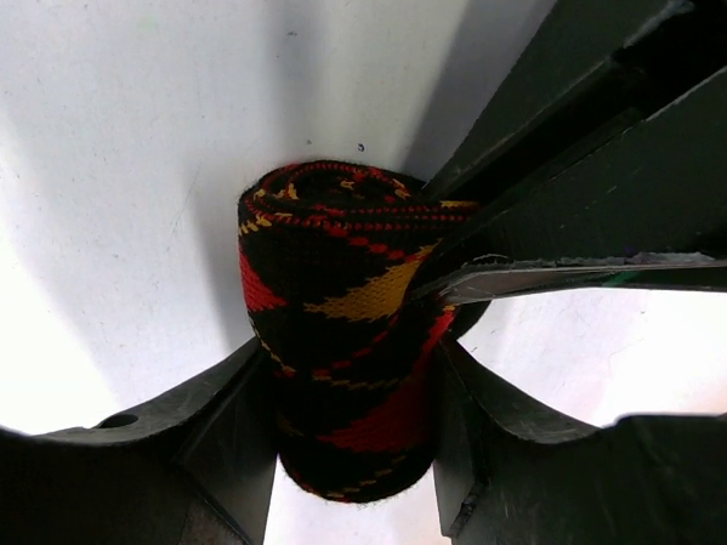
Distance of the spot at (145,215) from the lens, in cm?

12

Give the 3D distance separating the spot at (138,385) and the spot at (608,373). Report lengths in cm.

19

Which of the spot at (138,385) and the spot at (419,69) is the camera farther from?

spot at (138,385)

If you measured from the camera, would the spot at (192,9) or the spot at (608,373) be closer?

spot at (192,9)

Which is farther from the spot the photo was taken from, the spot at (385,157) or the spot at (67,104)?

spot at (385,157)

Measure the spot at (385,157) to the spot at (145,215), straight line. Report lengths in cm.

6

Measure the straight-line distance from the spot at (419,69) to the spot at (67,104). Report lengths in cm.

8

